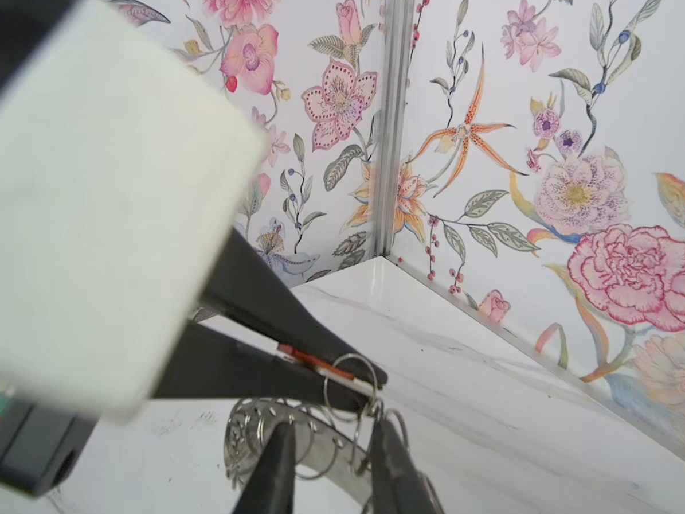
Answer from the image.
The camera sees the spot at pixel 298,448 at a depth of 14.7 centimetres.
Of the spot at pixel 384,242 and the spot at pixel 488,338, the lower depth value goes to the spot at pixel 488,338.
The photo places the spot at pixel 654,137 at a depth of 45.9 centimetres.
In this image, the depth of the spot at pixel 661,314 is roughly 50.4 centimetres.
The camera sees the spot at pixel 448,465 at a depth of 45.6 centimetres.
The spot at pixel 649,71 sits 44.4 centimetres from the camera.
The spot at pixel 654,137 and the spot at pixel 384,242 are 51.3 centimetres apart.
